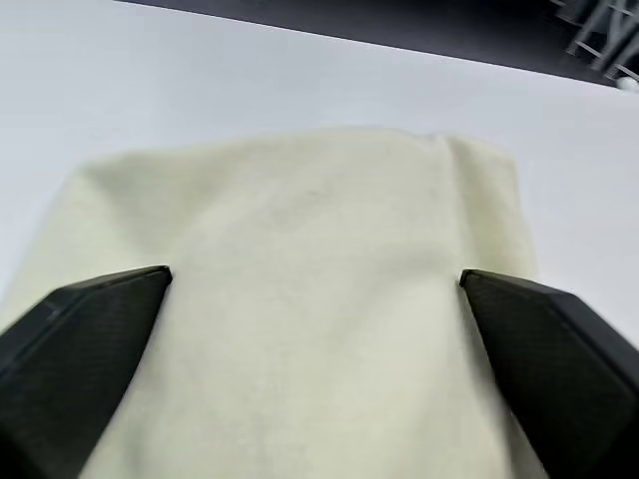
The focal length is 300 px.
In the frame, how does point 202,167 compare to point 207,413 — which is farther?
point 202,167

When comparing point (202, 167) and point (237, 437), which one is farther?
point (202, 167)

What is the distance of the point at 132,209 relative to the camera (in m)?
0.102

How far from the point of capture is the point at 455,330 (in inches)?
3.30

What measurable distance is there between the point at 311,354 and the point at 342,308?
0.047 ft

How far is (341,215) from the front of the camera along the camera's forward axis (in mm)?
94

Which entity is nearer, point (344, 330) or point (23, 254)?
point (344, 330)

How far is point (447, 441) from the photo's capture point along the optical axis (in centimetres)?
7.0

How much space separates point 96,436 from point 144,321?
2.6 centimetres

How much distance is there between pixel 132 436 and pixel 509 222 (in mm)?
130

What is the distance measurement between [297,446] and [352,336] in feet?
0.087

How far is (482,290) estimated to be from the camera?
3.29 inches

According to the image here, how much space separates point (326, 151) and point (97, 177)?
0.079 m

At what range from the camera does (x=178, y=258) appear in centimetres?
9.2

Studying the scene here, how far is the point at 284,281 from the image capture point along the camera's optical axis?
0.269 feet

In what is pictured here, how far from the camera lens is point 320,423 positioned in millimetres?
64

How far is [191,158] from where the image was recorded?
0.106 metres

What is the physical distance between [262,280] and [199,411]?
0.034m

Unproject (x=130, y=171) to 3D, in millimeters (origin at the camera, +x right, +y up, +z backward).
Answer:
(-65, 30, -104)

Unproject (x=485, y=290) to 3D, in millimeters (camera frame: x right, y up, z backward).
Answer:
(45, -9, -82)

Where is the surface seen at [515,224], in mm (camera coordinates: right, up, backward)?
(71, 12, -110)
